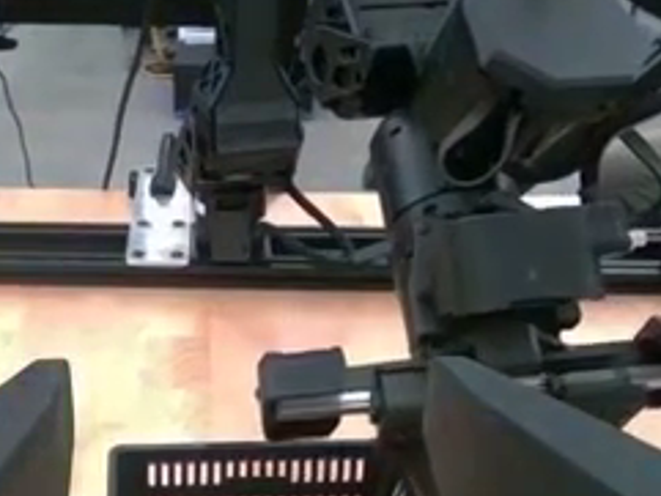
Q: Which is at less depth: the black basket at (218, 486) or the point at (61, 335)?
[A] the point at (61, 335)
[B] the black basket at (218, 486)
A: B
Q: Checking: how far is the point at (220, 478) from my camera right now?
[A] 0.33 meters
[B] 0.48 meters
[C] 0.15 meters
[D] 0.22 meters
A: B
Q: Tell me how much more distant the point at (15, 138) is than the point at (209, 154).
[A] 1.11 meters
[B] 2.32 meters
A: B
